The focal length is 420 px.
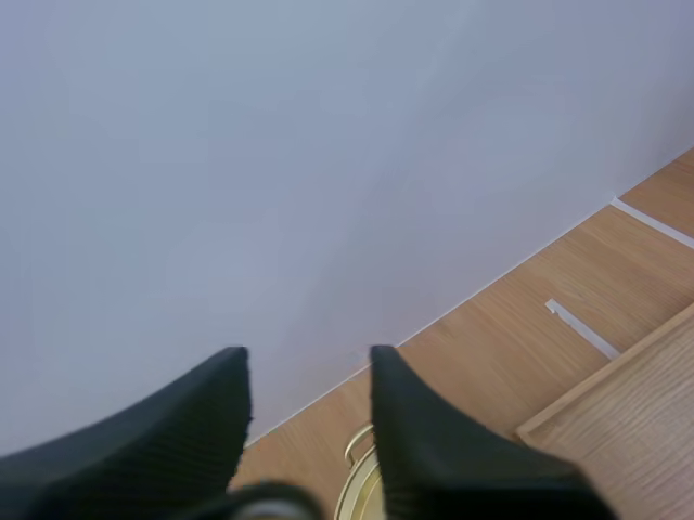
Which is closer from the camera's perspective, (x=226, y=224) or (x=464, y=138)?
(x=226, y=224)

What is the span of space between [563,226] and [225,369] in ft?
1.623

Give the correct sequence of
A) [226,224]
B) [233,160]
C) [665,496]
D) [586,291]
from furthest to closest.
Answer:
[586,291] > [665,496] > [226,224] > [233,160]

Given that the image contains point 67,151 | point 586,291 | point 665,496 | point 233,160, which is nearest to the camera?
point 67,151

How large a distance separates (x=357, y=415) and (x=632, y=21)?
448 millimetres

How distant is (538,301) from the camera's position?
0.468m

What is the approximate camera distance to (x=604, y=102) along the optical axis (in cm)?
40.6

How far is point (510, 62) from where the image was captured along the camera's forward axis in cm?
32.2

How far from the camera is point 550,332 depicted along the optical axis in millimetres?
442

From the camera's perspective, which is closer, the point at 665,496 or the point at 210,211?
the point at 210,211

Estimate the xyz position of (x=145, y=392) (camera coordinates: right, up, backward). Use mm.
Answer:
(-170, -109, -340)

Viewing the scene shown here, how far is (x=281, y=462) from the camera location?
1.425 feet

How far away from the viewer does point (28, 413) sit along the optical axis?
0.298 meters

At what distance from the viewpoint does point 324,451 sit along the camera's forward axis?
42.9cm

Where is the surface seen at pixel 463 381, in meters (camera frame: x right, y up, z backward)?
(0.112, -0.127, -0.435)

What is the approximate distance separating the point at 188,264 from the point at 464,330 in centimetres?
30.9

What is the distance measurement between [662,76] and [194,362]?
52.8 cm

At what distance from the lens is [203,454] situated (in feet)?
0.293

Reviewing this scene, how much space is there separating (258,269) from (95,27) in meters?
0.179

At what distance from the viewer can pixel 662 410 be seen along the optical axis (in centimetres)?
35.8

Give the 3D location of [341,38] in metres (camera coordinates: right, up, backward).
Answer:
(-0.008, 0.132, -0.250)

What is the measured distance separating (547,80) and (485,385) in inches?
11.40

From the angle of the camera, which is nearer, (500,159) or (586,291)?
(500,159)
